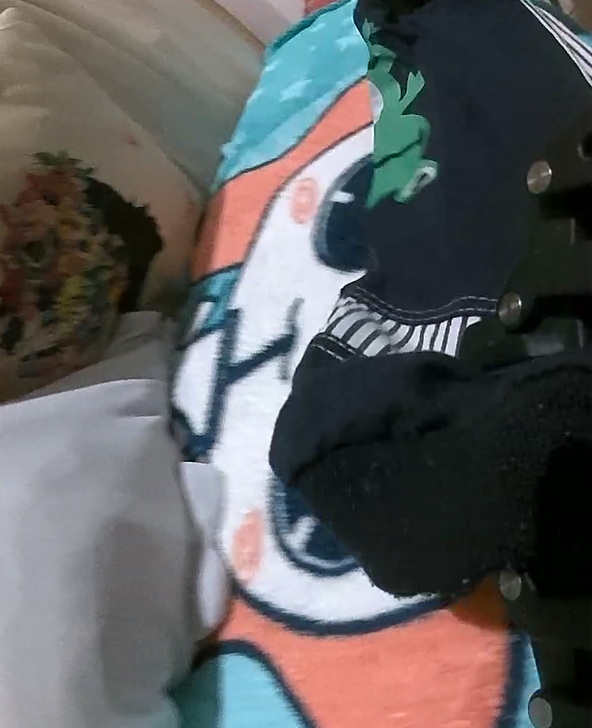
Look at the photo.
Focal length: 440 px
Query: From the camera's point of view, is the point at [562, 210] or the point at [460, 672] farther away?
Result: point at [460, 672]
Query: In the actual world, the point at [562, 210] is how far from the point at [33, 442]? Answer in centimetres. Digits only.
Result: 23.3
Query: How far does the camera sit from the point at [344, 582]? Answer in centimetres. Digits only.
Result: 16.7
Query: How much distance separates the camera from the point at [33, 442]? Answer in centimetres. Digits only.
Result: 19.4
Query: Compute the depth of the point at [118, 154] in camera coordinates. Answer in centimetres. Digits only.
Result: 31.1
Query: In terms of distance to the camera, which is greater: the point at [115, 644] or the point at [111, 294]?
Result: point at [111, 294]
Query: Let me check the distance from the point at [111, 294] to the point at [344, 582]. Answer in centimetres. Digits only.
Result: 25.4
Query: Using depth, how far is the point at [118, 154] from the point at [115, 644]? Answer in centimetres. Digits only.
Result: 34.2
